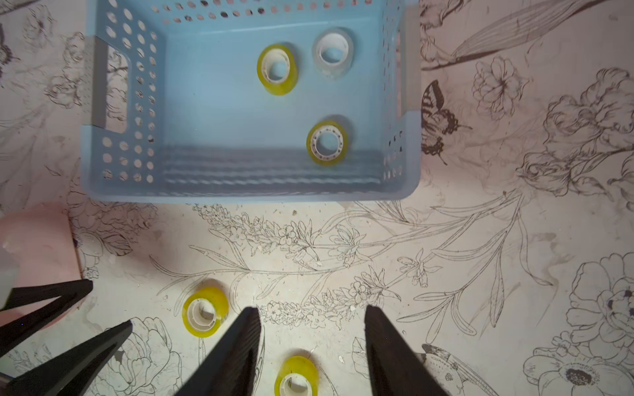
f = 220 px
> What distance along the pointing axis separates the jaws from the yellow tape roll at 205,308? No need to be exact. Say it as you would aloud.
twelve centimetres
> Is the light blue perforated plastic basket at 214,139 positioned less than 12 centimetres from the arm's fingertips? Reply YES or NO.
NO
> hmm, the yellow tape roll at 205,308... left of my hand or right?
left
